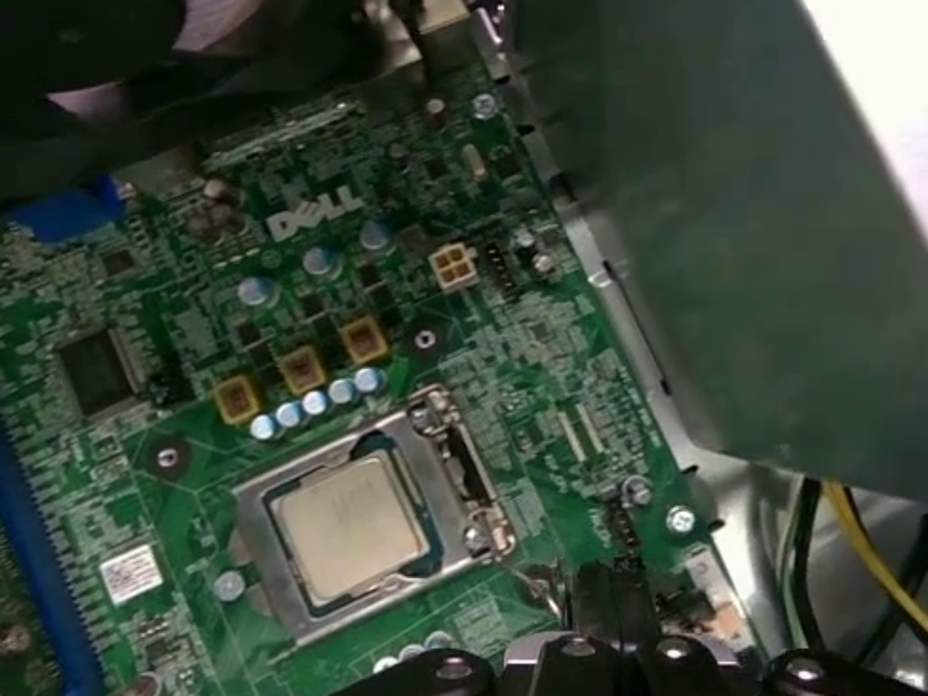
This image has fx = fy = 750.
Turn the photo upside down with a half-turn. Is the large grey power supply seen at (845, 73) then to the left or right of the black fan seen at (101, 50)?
left
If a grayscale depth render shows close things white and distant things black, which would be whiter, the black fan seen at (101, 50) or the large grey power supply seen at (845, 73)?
the large grey power supply
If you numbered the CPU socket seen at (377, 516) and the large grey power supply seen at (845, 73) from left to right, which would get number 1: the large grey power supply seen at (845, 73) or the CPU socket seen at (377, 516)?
the CPU socket
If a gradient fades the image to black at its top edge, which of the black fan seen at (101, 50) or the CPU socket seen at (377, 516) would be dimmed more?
the black fan
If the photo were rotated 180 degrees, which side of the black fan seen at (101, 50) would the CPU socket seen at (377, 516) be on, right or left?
left
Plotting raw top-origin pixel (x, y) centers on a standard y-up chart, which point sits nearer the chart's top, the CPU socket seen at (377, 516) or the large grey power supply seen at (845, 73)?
the CPU socket
